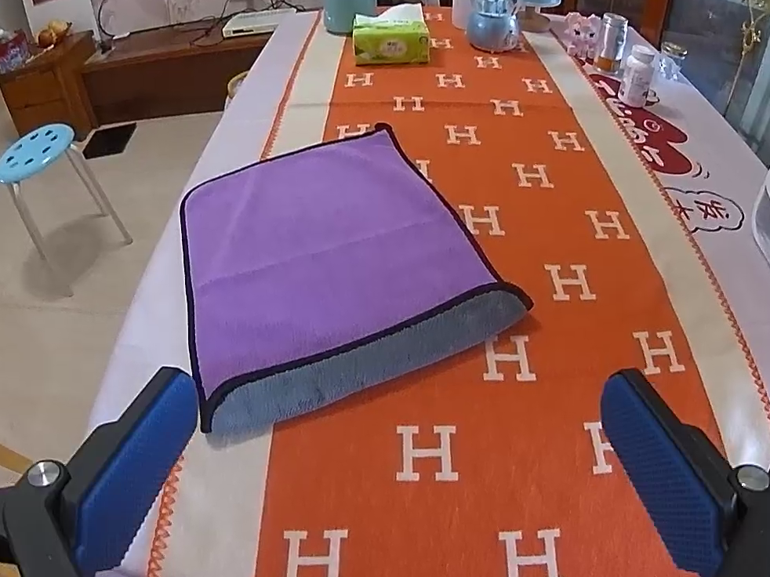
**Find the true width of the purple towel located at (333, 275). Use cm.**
About 29.3 cm across.

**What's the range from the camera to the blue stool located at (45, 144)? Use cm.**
It's 122.4 cm away.

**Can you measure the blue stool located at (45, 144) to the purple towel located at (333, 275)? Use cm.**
Estimated: 133.8 cm.

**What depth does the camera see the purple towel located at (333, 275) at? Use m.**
The purple towel located at (333, 275) sits about 0.459 m away.

